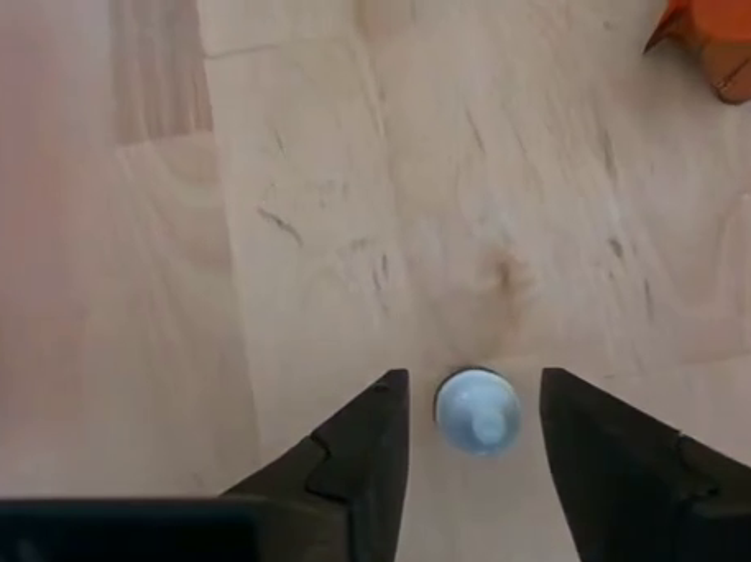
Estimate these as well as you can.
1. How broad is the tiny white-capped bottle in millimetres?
16 mm.
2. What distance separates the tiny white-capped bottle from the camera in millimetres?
100 mm.
